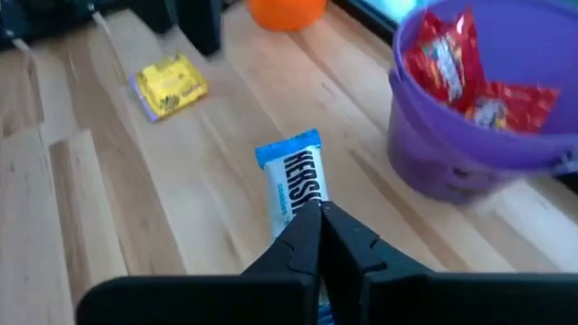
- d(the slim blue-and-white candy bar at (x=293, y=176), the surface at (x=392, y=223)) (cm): 15.8
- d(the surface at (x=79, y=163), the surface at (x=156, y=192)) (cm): 9.7
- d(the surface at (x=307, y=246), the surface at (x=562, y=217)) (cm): 28.5
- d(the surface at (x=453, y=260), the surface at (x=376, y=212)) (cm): 6.9
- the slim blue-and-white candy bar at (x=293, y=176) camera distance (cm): 12.7
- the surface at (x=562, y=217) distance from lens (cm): 24.2
